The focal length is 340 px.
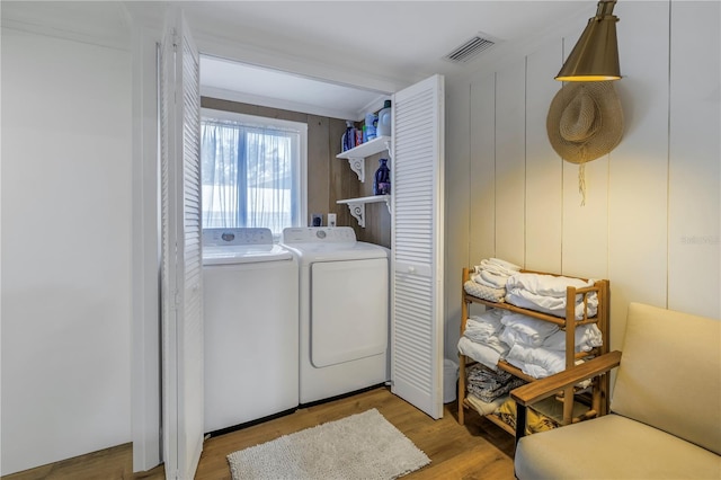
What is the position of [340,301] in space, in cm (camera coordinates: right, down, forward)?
(-13, 40, 224)

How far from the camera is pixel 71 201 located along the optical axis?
170 cm

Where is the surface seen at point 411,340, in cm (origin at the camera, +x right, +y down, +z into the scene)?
(33, 65, 223)

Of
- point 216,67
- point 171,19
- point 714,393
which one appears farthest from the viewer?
point 216,67

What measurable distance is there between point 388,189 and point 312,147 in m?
0.87

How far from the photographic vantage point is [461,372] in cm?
199

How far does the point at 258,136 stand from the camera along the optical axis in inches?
111

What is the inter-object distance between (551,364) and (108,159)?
2.33 metres

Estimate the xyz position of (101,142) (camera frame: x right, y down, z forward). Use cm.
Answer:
(-130, -49, 174)

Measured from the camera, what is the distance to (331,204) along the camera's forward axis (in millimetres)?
3066

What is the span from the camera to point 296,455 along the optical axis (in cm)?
175

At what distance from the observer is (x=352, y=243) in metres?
2.85

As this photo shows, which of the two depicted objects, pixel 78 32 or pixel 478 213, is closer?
pixel 78 32

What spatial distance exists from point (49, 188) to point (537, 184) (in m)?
2.47

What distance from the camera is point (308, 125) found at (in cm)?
297

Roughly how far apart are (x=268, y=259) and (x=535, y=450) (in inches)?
60.8

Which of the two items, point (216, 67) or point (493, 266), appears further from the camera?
point (216, 67)

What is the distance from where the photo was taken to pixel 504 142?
2072mm

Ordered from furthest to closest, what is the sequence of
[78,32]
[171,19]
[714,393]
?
[78,32], [171,19], [714,393]

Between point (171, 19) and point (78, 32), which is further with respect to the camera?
point (78, 32)

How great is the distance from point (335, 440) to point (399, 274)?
104 cm

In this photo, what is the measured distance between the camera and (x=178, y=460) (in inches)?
55.5

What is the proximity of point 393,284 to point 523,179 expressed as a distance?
1.04m
